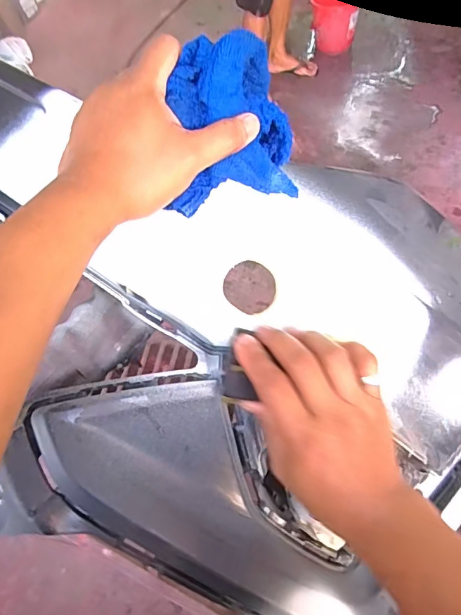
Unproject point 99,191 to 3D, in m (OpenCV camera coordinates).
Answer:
(-0.085, -0.075, 0.291)

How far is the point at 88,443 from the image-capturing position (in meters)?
0.333

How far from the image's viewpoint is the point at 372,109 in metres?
2.158

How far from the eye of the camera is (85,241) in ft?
0.920

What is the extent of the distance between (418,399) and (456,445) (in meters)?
0.095

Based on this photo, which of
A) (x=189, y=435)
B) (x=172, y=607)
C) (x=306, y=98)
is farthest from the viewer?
(x=306, y=98)

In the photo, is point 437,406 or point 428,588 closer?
point 428,588

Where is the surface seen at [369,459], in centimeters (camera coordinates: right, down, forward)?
(10.0, 10.9, 32.1)

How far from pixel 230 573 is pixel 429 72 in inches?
104.26

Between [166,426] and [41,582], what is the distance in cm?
119.7

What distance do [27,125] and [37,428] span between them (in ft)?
0.851

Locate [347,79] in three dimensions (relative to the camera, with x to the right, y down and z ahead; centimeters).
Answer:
(65.0, -126.8, 248.4)

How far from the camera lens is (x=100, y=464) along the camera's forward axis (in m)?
0.336

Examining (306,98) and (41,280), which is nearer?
(41,280)

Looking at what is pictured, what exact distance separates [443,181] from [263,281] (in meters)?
1.750

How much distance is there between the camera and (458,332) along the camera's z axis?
42.1 centimetres

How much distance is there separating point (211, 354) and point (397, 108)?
2.176 metres

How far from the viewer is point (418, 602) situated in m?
0.277

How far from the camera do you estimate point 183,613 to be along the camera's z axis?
45.39 inches

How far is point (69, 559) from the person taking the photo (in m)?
1.248

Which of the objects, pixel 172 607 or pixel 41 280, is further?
pixel 172 607

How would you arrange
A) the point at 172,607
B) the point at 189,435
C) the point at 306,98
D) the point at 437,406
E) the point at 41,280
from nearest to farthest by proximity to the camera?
the point at 41,280 → the point at 189,435 → the point at 437,406 → the point at 172,607 → the point at 306,98

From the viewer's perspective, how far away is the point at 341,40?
2350 millimetres
